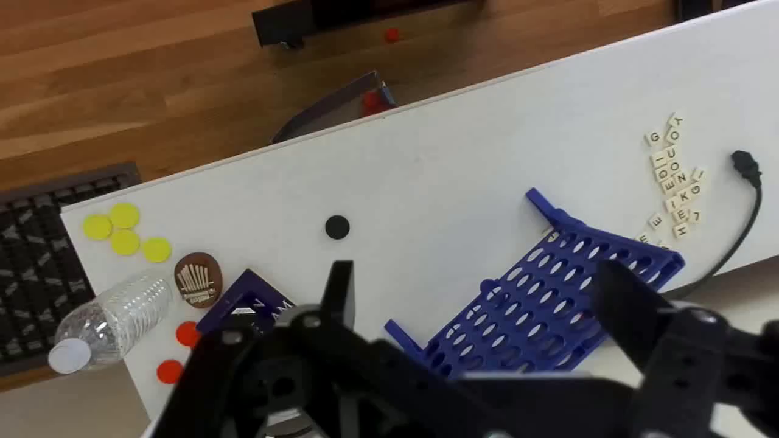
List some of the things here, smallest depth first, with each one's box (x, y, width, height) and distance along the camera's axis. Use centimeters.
- clear plastic bottle: [49, 270, 124, 104]; 41.6 cm
- blue connect four grid: [385, 189, 300, 188]; 44.7 cm
- yellow disc: [82, 214, 30, 26]; 54.7 cm
- yellow disc: [110, 203, 29, 26]; 54.9 cm
- yellow disc: [111, 229, 29, 26]; 55.4 cm
- yellow disc: [142, 238, 30, 25]; 56.0 cm
- black disc: [325, 215, 25, 25]; 58.1 cm
- black power cord: [671, 150, 92, 149]; 61.6 cm
- red disc: [362, 91, 18, 17]; 94.4 cm

